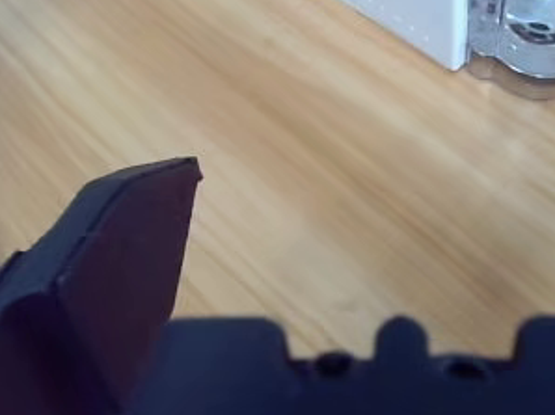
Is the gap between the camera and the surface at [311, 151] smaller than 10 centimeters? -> no
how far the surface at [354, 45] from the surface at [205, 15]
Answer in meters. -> approximately 0.110 meters
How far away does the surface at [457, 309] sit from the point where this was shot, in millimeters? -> approximately 283 millimeters
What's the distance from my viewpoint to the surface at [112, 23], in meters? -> approximately 0.418 meters
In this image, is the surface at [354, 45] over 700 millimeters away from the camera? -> no
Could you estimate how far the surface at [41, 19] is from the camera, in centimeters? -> approximately 43.6 centimeters
